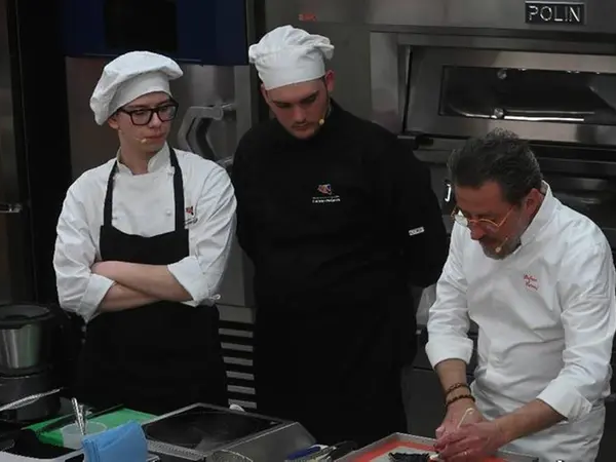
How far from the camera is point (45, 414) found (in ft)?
17.2

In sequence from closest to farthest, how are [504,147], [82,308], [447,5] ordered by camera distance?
[504,147] < [82,308] < [447,5]

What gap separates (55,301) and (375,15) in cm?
213

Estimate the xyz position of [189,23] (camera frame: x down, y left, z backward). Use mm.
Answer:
(-639, 364, -7662)

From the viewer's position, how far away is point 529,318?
5.06 metres

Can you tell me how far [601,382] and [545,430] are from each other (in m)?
0.25

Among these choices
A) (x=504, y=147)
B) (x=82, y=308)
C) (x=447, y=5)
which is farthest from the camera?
(x=447, y=5)

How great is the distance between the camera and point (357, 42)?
7.12m

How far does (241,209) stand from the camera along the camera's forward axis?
6329 millimetres

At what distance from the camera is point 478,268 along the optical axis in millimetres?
5196

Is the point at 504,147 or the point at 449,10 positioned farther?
the point at 449,10

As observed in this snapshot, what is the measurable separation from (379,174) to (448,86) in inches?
38.3

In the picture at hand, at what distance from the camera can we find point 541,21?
21.4 ft

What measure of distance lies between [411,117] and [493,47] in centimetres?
47

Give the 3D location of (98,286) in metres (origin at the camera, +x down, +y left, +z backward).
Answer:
(0.13, 0.47, -5.64)

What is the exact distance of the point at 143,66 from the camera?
5604mm

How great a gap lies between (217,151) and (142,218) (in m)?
1.92

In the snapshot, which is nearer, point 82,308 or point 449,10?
point 82,308

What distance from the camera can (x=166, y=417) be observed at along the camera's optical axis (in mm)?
5064

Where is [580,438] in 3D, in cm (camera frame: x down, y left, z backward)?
(42, -55, -506)

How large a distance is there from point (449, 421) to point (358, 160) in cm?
125

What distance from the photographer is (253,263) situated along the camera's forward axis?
278 inches

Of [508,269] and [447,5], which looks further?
[447,5]
